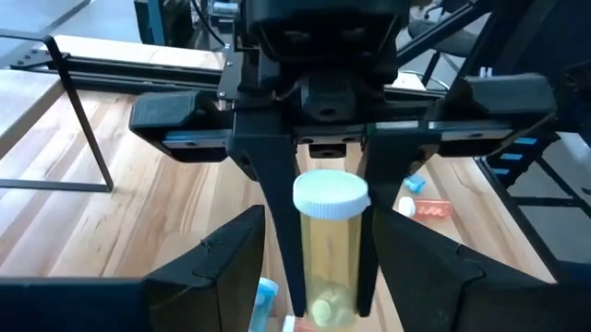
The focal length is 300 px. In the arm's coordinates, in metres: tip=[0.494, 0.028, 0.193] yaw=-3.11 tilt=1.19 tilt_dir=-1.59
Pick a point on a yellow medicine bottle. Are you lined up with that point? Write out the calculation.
Yellow medicine bottle: pixel (329, 254)
Going straight down, the gripper lands at: (325, 220)
Error right in the image ≈ 0.003 m
Error up in the image ≈ -0.008 m
Image right, in the arm's axes = (cos(yaw), sin(yaw)) = (cos(-3.11), sin(-3.11)) = (-1.000, -0.032)
Image up, in the arm's axes = (-sin(yaw), cos(yaw)) = (0.032, -1.000)
Move = error right × image right + error up × image up = 0.003 × (-1.000, -0.032) + (-0.008) × (0.032, -1.000) = (-0.003, 0.008) m
Target = tip + move = (0.494, 0.028) + (-0.003, 0.008) = (0.491, 0.036) m
Length of the move = √((-0.003)² + 0.008²) = 0.009 m
Lined up (within 0.02 m)? 0.009 < 0.02, so yes
